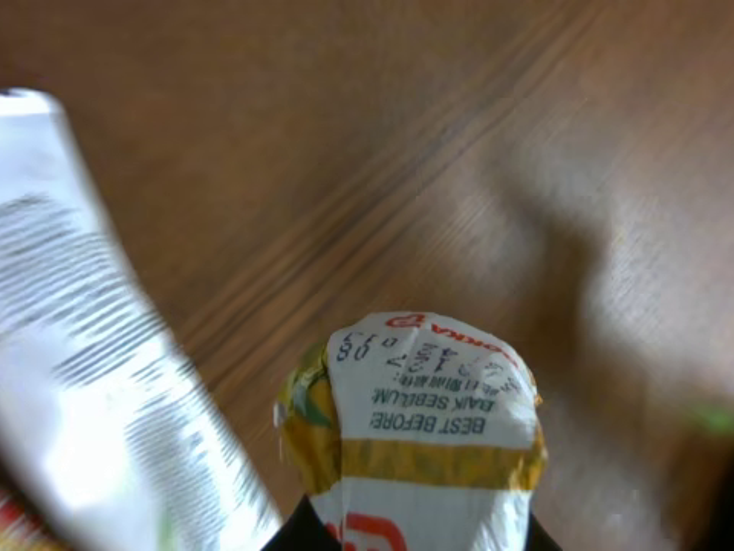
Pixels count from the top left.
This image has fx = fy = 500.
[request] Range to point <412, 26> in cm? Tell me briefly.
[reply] The depth of point <412, 26> is 25.5 centimetres.
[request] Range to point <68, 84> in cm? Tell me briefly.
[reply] The depth of point <68, 84> is 20.7 centimetres.
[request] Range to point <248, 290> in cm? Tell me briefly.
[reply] The depth of point <248, 290> is 23.2 centimetres.
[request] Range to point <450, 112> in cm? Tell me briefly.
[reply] The depth of point <450, 112> is 26.4 centimetres.
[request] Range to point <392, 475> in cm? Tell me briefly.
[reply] The depth of point <392, 475> is 6.6 centimetres.
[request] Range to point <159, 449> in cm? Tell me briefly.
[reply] The depth of point <159, 449> is 18.3 centimetres.
